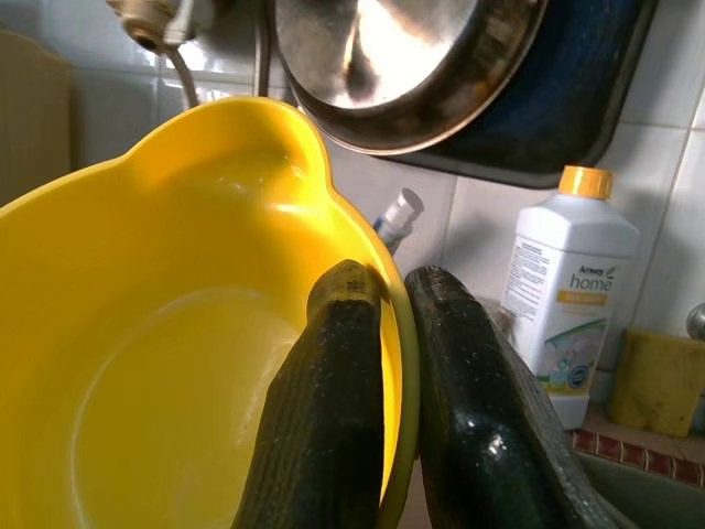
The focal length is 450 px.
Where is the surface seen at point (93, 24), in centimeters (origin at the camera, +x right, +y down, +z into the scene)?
(-32.8, -29.2, 56.1)

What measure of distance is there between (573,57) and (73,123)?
59.8 centimetres

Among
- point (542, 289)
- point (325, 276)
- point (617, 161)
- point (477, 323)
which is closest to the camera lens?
point (477, 323)

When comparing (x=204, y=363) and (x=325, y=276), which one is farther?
(x=204, y=363)

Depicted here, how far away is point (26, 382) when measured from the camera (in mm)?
130

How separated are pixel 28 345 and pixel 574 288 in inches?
13.79

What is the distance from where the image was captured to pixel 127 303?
0.478 ft

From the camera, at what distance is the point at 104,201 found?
12.9 centimetres

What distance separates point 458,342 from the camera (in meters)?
0.068

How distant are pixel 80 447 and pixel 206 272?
0.212 ft

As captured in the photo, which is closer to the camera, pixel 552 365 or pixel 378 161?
pixel 552 365

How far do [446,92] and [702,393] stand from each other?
0.351m

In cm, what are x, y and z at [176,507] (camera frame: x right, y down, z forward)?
(-5.1, 7.3, 12.8)

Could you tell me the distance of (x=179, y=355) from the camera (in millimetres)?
147

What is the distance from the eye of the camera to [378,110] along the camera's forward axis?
1.288 feet

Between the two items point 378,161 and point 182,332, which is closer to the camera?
point 182,332

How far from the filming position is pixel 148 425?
0.139 metres

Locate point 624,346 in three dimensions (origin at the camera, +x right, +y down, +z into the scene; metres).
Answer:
(0.254, 0.085, 0.413)

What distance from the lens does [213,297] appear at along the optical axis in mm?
153

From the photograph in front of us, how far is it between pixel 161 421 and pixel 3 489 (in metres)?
0.041

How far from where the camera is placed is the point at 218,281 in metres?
0.152

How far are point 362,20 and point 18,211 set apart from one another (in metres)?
0.348

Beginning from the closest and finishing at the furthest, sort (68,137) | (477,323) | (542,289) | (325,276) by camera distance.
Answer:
(477,323) < (325,276) < (542,289) < (68,137)
